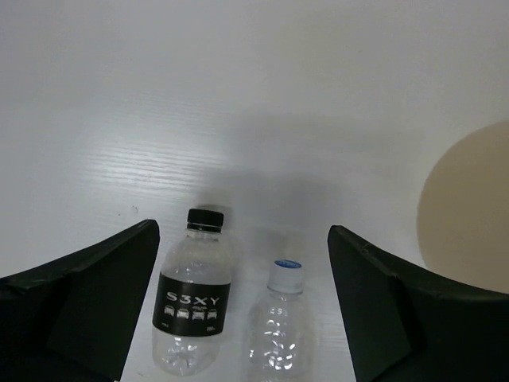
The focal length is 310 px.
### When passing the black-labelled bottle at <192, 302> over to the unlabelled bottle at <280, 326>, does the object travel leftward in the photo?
No

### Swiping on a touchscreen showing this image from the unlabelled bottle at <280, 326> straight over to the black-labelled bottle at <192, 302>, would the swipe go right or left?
Left

